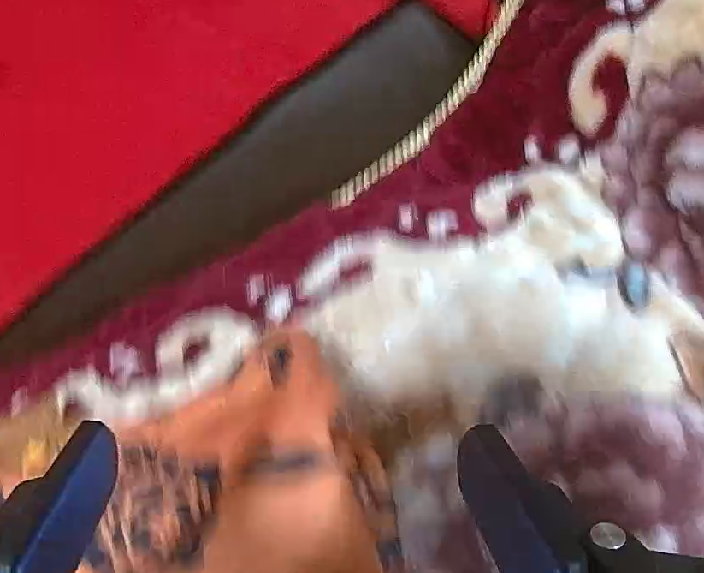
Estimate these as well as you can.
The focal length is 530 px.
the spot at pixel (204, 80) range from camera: 35cm
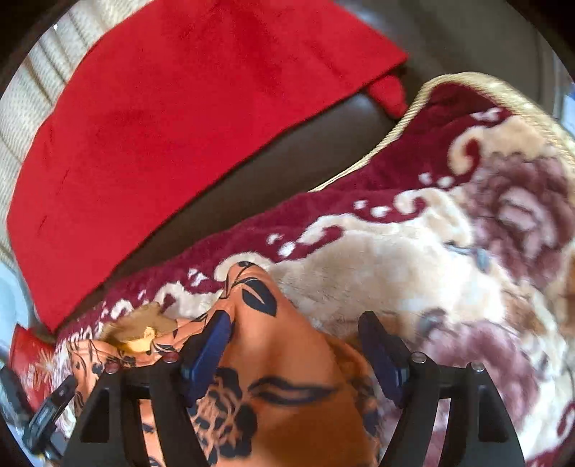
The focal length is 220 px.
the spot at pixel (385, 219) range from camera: 19cm
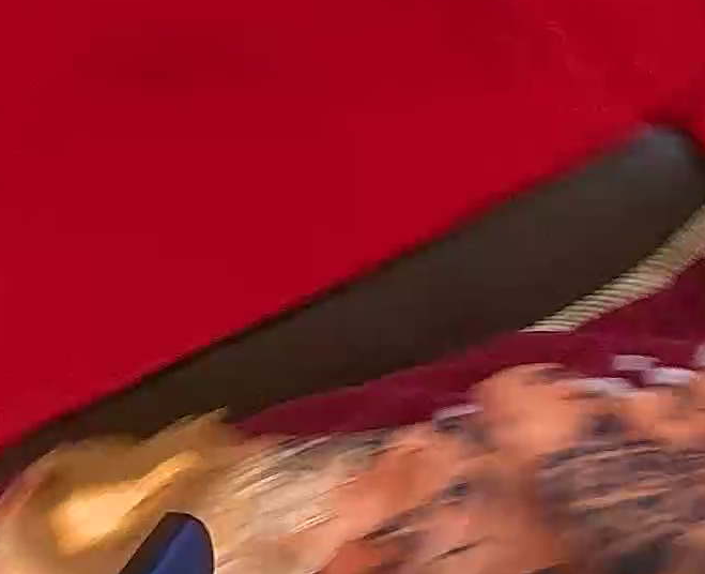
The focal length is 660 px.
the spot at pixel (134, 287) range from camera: 48cm
